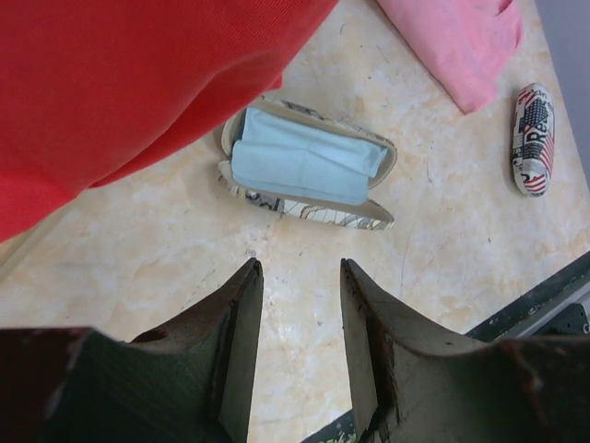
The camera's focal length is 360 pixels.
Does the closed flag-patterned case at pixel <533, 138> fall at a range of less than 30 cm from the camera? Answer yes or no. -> No
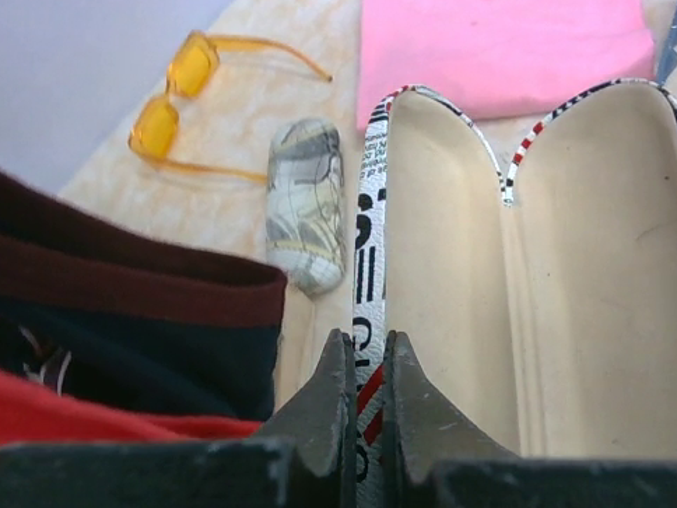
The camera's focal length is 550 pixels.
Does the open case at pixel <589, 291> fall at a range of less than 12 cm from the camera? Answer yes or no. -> No
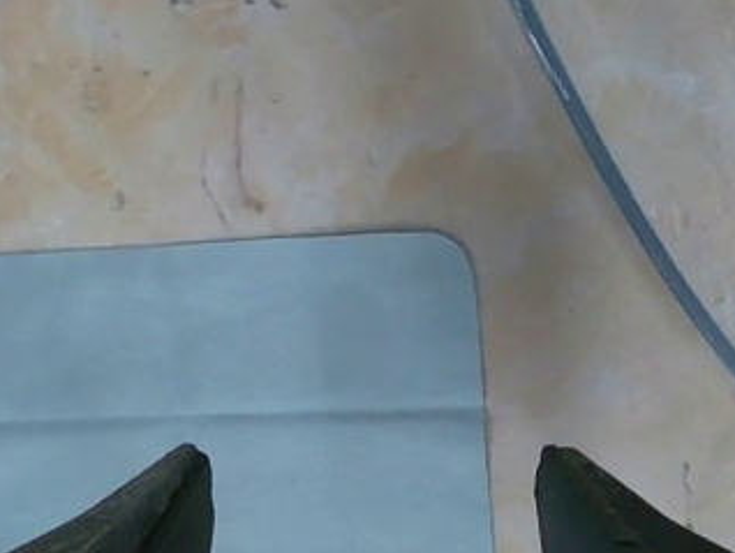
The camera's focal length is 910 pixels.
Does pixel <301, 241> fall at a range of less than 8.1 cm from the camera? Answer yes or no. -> No
